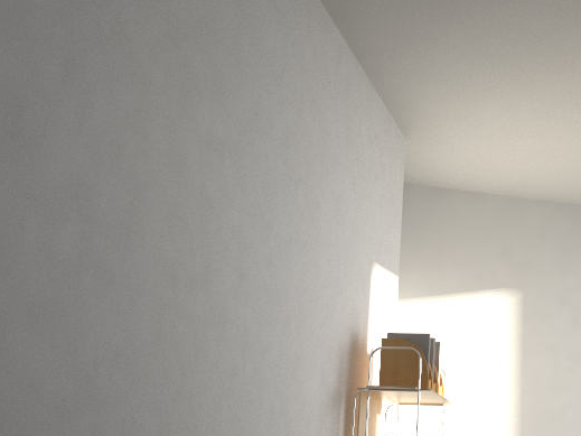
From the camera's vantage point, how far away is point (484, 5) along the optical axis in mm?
4319

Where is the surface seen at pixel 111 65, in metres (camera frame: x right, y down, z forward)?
(-0.47, -0.40, 2.71)

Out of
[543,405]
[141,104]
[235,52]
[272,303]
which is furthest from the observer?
[543,405]

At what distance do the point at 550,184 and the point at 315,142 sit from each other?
8.94ft

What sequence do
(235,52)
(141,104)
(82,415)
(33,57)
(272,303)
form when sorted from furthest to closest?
1. (272,303)
2. (235,52)
3. (141,104)
4. (82,415)
5. (33,57)

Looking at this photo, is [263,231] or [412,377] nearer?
[263,231]

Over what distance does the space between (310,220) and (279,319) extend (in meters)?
0.55

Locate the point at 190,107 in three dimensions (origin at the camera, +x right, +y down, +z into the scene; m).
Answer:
(-0.31, -0.35, 3.17)

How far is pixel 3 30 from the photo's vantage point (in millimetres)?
2281

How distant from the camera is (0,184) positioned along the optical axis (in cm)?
226

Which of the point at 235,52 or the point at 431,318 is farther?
the point at 431,318

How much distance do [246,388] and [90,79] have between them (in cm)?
138

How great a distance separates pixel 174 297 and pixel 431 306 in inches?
147

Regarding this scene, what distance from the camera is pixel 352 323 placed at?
15.7ft

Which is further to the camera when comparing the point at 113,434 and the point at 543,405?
the point at 543,405

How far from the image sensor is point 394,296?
5603 millimetres

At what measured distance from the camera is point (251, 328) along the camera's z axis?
3590 mm

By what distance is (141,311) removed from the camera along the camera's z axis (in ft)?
9.31

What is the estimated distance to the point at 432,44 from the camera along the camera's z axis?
15.5 feet

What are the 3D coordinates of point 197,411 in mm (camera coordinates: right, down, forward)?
(-289, 609, 3159)

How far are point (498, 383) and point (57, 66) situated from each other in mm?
4638

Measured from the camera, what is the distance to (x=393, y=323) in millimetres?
5567

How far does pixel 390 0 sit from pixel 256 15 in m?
0.89
